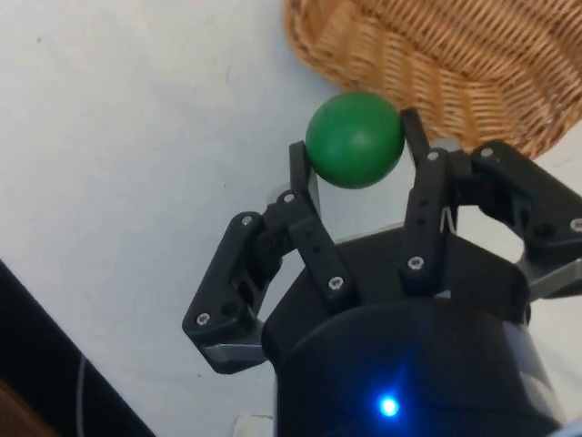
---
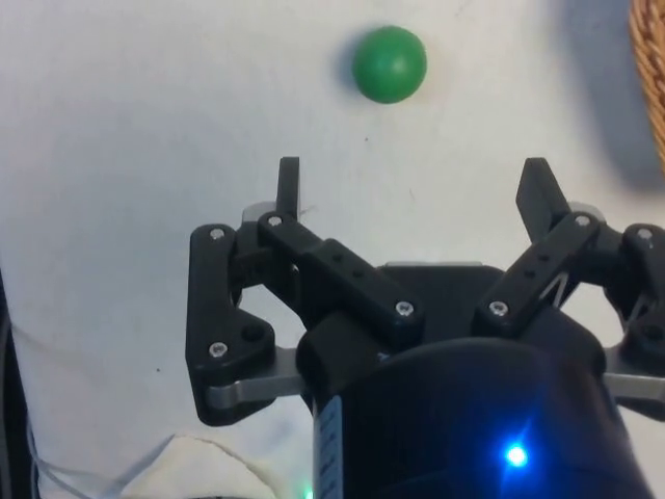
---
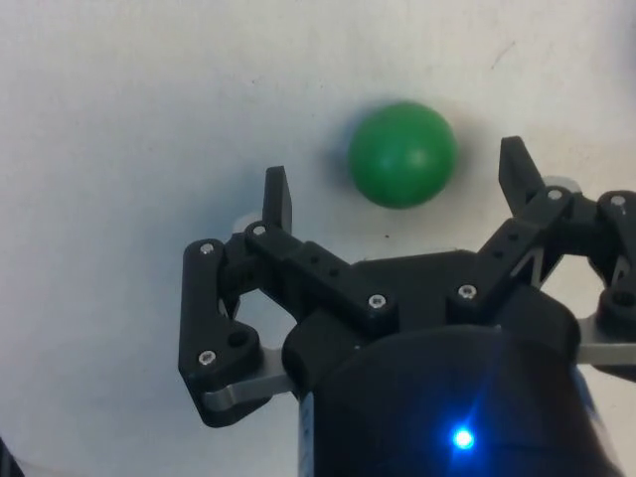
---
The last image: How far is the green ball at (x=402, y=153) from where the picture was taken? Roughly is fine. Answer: 23 centimeters.
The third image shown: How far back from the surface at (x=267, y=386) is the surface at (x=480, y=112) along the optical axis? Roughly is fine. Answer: 11 centimeters.
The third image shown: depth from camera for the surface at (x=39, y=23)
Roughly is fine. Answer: 24 centimeters.
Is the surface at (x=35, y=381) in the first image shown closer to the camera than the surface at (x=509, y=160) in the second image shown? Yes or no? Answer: No.
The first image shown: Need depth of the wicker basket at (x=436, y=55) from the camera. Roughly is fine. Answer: 37 centimeters.
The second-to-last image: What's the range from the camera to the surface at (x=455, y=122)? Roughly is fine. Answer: 42 centimeters.
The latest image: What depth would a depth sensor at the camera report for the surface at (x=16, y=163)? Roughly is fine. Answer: 28 centimeters.
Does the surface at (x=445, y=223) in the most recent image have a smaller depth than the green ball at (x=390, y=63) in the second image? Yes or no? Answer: Yes.
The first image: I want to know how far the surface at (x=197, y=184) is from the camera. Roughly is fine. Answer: 48 centimeters.
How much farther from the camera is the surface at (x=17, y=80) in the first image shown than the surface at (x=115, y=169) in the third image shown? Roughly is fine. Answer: 15 centimeters.
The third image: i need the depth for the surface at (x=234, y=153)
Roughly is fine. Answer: 28 centimeters.
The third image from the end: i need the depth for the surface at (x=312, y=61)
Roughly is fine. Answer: 33 centimeters.
